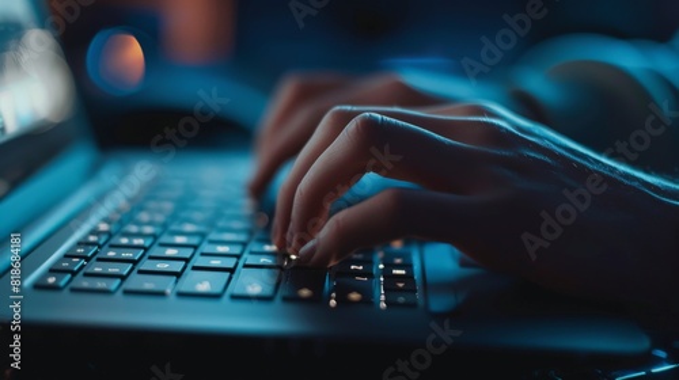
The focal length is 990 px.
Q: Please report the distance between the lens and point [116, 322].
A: Maybe 34.5 centimeters.
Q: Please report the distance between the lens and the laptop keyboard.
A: Maybe 40.2 centimeters.
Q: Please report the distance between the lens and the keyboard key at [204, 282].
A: Maybe 37.5 centimeters.
